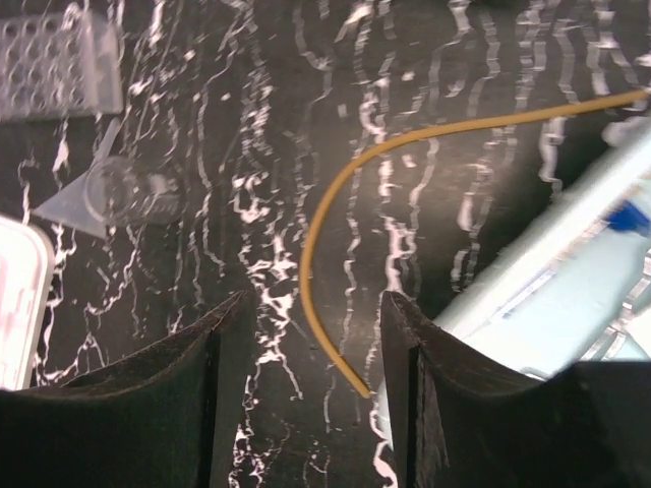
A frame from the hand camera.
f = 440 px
The real-world distance between the tube rack near (28, 63) and the spot at (395, 35) is approximately 308 mm.
The tube rack near (28, 63) appears at a camera distance of 377 mm.
The spot at (230, 138) is at a depth of 385 mm.
The distance between the lens and the spot at (23, 243) is 422 mm.
A string stretched from the spot at (230, 138) to the spot at (297, 253) would measure 115 mm.
The distance from the camera to the spot at (297, 253) is 384 mm.
The depth at the spot at (395, 35) is 353 mm.
